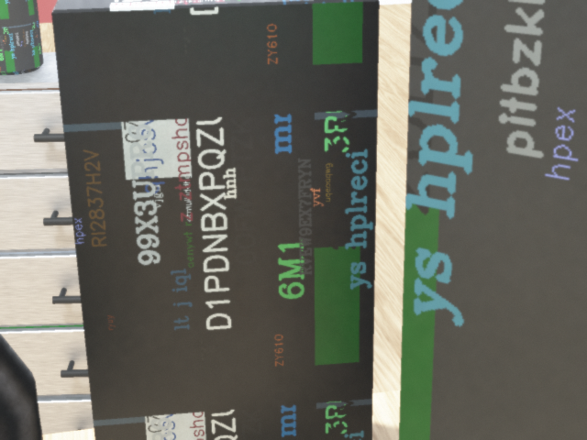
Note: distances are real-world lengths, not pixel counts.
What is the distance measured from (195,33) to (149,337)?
0.102 meters

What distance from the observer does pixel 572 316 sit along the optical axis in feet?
0.788

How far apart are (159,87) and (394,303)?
174.1 centimetres

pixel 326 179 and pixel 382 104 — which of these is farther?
pixel 382 104

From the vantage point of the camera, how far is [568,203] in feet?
0.760

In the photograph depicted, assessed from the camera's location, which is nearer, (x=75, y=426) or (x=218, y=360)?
(x=218, y=360)

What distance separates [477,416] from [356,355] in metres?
0.096

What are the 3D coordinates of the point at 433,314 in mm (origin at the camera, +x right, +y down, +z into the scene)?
(35, 24, 261)

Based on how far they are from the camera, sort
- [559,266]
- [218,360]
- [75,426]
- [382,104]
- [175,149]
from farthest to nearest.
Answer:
[382,104] > [75,426] > [218,360] > [175,149] > [559,266]

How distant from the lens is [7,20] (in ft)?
4.428

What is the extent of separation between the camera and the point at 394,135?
300.6 centimetres

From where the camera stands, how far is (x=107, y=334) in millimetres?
343

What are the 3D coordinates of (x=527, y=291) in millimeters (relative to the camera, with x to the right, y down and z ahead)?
(55, 17, 244)

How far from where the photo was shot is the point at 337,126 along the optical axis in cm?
32.5

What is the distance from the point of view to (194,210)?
330 millimetres

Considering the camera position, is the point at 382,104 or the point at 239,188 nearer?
the point at 239,188

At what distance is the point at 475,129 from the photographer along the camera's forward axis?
0.238 m

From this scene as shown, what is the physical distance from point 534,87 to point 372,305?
13.9 cm

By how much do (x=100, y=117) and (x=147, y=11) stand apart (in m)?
0.035

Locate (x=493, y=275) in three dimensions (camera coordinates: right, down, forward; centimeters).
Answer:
(4.7, 1.3, 24.8)

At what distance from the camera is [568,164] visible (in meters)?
0.229

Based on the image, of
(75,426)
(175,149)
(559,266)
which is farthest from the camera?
(75,426)

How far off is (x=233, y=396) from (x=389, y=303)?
5.531ft
